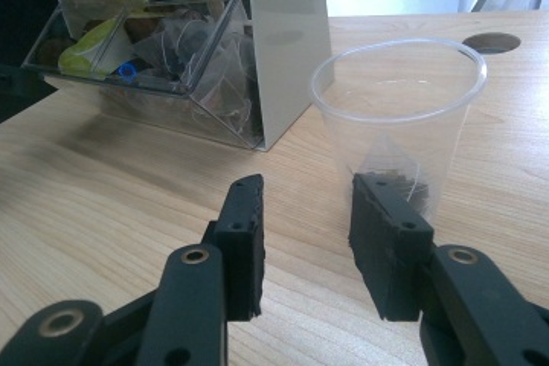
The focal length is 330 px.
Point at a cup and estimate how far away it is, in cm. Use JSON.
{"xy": [394, 90], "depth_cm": 17.6}
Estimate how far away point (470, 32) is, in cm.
35.2
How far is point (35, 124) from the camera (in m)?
0.43
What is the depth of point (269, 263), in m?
0.20
